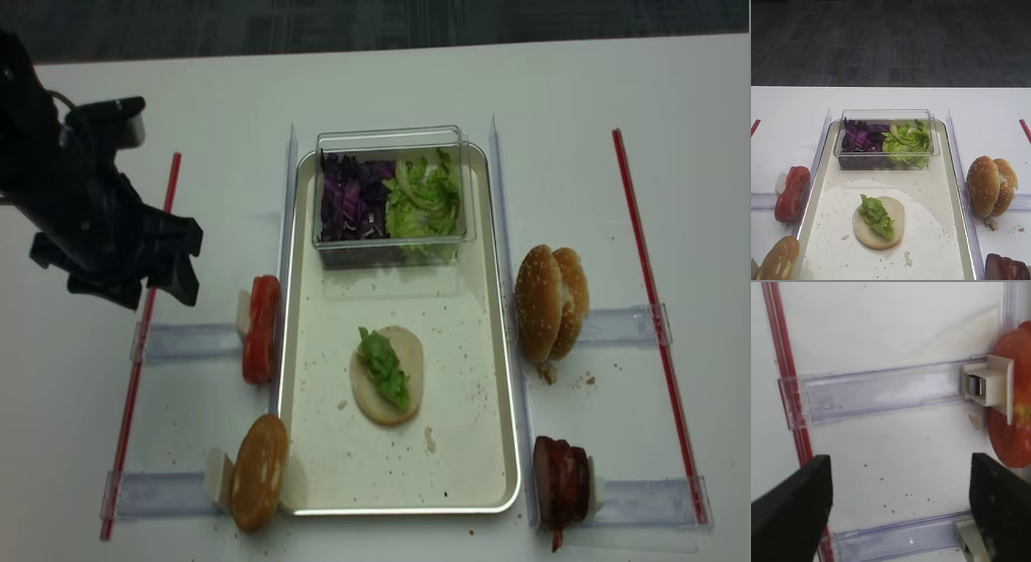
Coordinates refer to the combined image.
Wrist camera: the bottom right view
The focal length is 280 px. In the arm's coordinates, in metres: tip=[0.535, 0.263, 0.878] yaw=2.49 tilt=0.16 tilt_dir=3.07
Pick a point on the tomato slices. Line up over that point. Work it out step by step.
Tomato slices: pixel (1030, 393)
Spot straight below the gripper: (882, 405)
Gap right in the image ≈ 0.085 m
Gap up in the image ≈ 0.019 m
Image right, in the arm's axes = (cos(yaw), sin(yaw)) = (cos(2.49), sin(2.49)) = (-0.795, 0.606)
Image up, in the arm's axes = (-sin(yaw), cos(yaw)) = (-0.606, -0.795)
Move = gap right × image right + gap up × image up = 0.085 × (-0.795, 0.606) + 0.019 × (-0.606, -0.795) = (-0.079, 0.036) m
New position = tip + move = (0.535, 0.263) + (-0.079, 0.036) = (0.456, 0.299) m
Distance to move = √((-0.079)² + 0.036²) = 0.087 m
Lined up already (within 0.02 m)? 0.087 ≥ 0.02, so no
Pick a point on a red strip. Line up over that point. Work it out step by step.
Red strip: pixel (785, 404)
Spot straight below the gripper: (882, 405)
Gap right in the image ≈ -0.072 m
Gap up in the image ≈ 0.003 m
Image right, in the arm's axes = (cos(yaw), sin(yaw)) = (cos(2.49), sin(2.49)) = (-0.795, 0.606)
Image up, in the arm's axes = (-sin(yaw), cos(yaw)) = (-0.606, -0.795)
Move = gap right × image right + gap up × image up = -0.072 × (-0.795, 0.606) + 0.003 × (-0.606, -0.795) = (0.055, -0.046) m
New position = tip + move = (0.535, 0.263) + (0.055, -0.046) = (0.590, 0.217) m
Distance to move = √(0.055² + (-0.046)²) = 0.072 m
Lined up already (within 0.02 m)? 0.072 ≥ 0.02, so no
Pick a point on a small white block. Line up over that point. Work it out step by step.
Small white block: pixel (992, 387)
Spot straight below the gripper: (882, 405)
Gap right in the image ≈ 0.066 m
Gap up in the image ≈ 0.022 m
Image right, in the arm's axes = (cos(yaw), sin(yaw)) = (cos(2.49), sin(2.49)) = (-0.795, 0.606)
Image up, in the arm's axes = (-sin(yaw), cos(yaw)) = (-0.606, -0.795)
Move = gap right × image right + gap up × image up = 0.066 × (-0.795, 0.606) + 0.022 × (-0.606, -0.795) = (-0.066, 0.023) m
New position = tip + move = (0.535, 0.263) + (-0.066, 0.023) = (0.469, 0.286) m
Distance to move = √((-0.066)² + 0.023²) = 0.070 m
Lined up already (within 0.02 m)? 0.070 ≥ 0.02, so no
